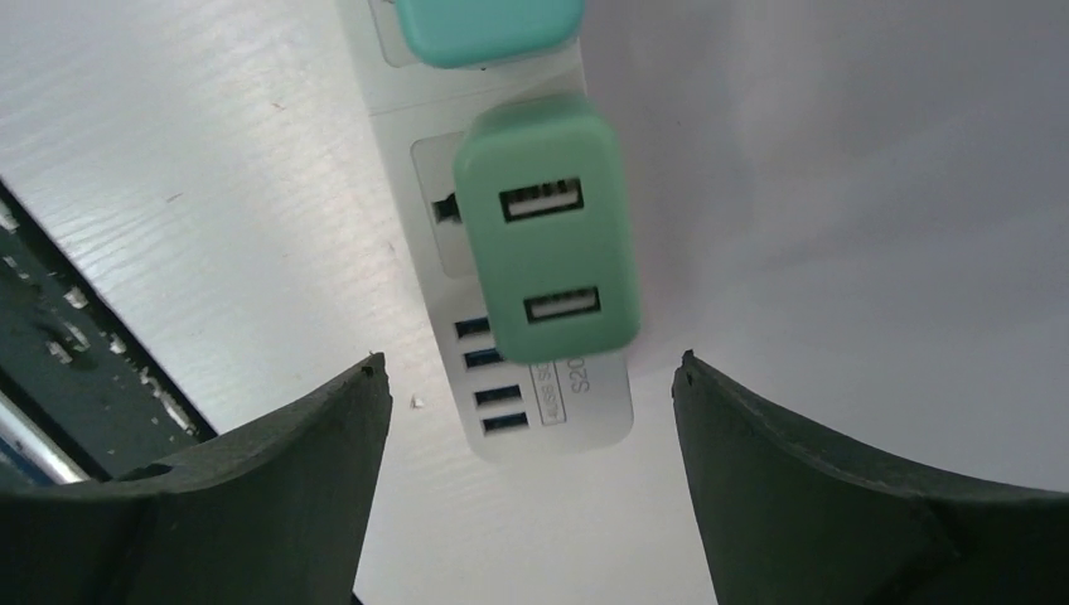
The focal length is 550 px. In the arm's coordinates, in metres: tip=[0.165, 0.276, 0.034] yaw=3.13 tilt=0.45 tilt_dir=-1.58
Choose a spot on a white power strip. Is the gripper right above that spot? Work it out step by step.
White power strip: pixel (555, 422)
Spot straight below the gripper: (533, 364)
Error right in the image: about 0.006 m
Error up in the image: about -0.018 m
Image right, in the arm's axes = (cos(yaw), sin(yaw)) = (cos(3.13), sin(3.13)) = (-1.000, 0.012)
Image up, in the arm's axes = (-sin(yaw), cos(yaw)) = (-0.012, -1.000)
Move = error right * image right + error up * image up = 0.006 * (-1.000, 0.012) + (-0.018) * (-0.012, -1.000) = (-0.006, 0.018) m
Target = tip + move = (0.165, 0.276) + (-0.006, 0.018) = (0.159, 0.294) m
Distance to move = sqrt((-0.006)^2 + 0.018^2) = 0.019 m
Lined up (within 0.02 m)? 0.019 < 0.02, so yes
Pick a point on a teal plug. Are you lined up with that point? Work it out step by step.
Teal plug: pixel (487, 25)
Spot straight below the gripper: (533, 364)
Error right in the image: about -0.006 m
Error up in the image: about 0.081 m
Image right, in the arm's axes = (cos(yaw), sin(yaw)) = (cos(3.13), sin(3.13)) = (-1.000, 0.012)
Image up, in the arm's axes = (-sin(yaw), cos(yaw)) = (-0.012, -1.000)
Move = error right * image right + error up * image up = -0.006 * (-1.000, 0.012) + 0.081 * (-0.012, -1.000) = (0.005, -0.081) m
Target = tip + move = (0.165, 0.276) + (0.005, -0.081) = (0.170, 0.195) m
Distance to move = sqrt(0.005^2 + (-0.081)^2) = 0.081 m
Lined up (within 0.02 m)? 0.081 >= 0.02, so no
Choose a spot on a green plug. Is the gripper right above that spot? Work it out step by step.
Green plug: pixel (545, 238)
Spot straight below the gripper: (533, 364)
Error right in the image: about 0.002 m
Error up in the image: about 0.052 m
Image right, in the arm's axes = (cos(yaw), sin(yaw)) = (cos(3.13), sin(3.13)) = (-1.000, 0.012)
Image up, in the arm's axes = (-sin(yaw), cos(yaw)) = (-0.012, -1.000)
Move = error right * image right + error up * image up = 0.002 * (-1.000, 0.012) + 0.052 * (-0.012, -1.000) = (-0.003, -0.052) m
Target = tip + move = (0.165, 0.276) + (-0.003, -0.052) = (0.162, 0.224) m
Distance to move = sqrt((-0.003)^2 + (-0.052)^2) = 0.052 m
Lined up (within 0.02 m)? 0.052 >= 0.02, so no
